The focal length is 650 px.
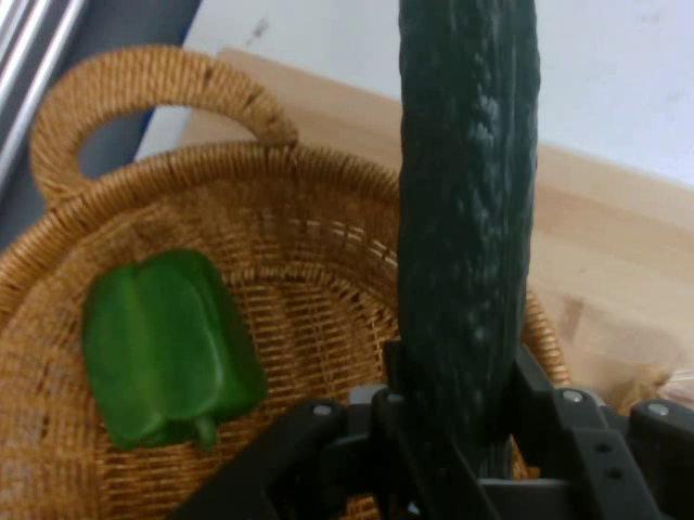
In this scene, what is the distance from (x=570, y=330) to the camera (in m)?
0.313

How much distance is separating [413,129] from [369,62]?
224 millimetres

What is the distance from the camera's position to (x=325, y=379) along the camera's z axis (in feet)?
1.025

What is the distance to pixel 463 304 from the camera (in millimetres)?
141

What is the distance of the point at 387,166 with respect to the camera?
337 mm

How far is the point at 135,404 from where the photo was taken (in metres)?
0.256

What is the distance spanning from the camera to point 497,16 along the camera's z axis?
0.129 m

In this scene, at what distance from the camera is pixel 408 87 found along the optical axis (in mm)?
140

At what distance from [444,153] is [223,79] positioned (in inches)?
5.15

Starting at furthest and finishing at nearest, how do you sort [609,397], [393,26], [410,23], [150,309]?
[393,26] → [609,397] → [150,309] → [410,23]

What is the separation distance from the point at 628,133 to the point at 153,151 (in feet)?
0.805

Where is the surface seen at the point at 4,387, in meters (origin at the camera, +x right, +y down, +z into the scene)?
(-0.151, 0.057, 0.292)

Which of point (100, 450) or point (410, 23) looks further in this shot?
point (100, 450)

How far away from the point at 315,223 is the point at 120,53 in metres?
0.114

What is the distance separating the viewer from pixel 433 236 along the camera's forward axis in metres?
0.140

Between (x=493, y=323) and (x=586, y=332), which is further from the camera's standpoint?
(x=586, y=332)

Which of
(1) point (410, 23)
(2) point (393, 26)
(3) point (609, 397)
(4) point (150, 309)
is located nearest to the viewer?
(1) point (410, 23)

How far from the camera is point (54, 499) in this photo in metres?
0.305

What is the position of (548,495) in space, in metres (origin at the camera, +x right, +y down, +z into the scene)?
(0.032, 0.038, 0.107)

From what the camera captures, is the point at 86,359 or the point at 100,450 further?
the point at 100,450

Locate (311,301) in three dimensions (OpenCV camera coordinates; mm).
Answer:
(-18, 21, 321)

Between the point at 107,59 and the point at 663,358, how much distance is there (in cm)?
26.7

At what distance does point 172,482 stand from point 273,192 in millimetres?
146
